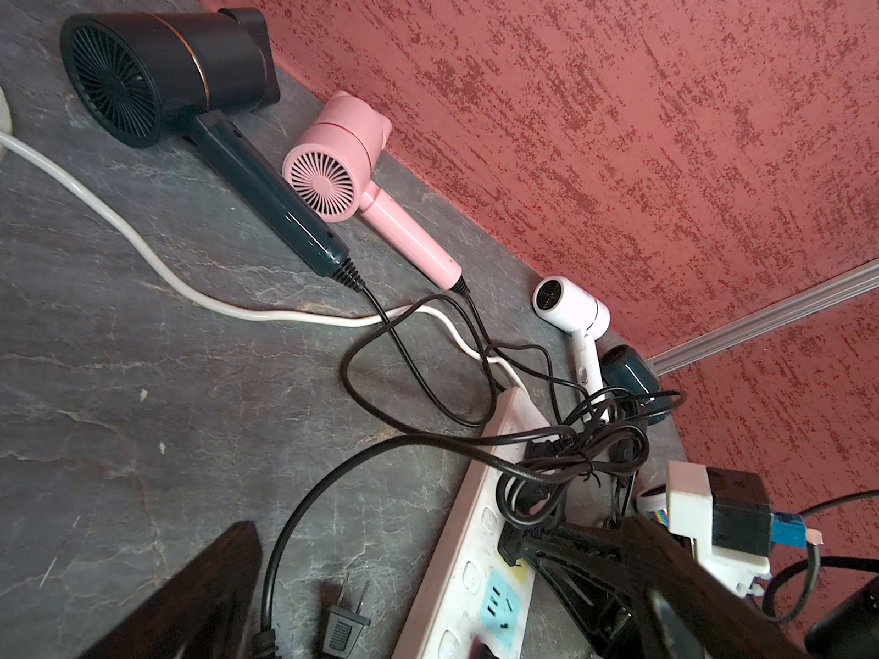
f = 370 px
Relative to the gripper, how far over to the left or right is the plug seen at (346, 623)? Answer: left by 0.05 m
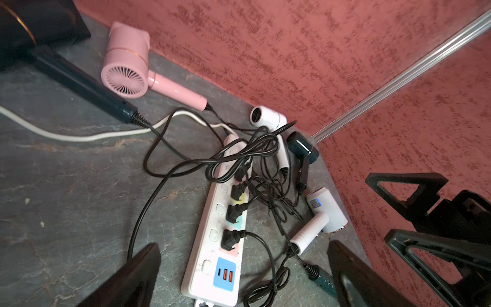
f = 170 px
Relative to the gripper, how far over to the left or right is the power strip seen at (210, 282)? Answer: left by 0.04 m
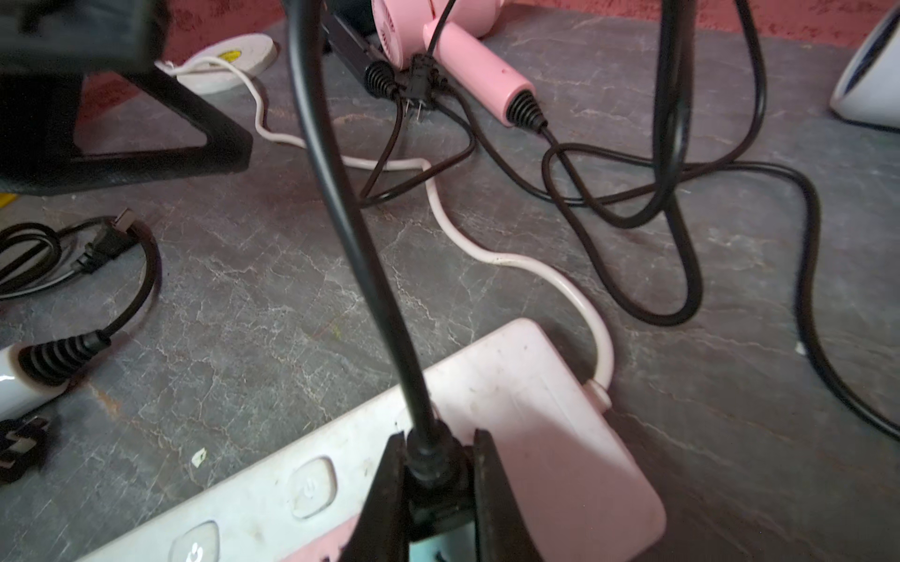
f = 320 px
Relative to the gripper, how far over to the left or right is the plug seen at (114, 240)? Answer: left by 0.25 m
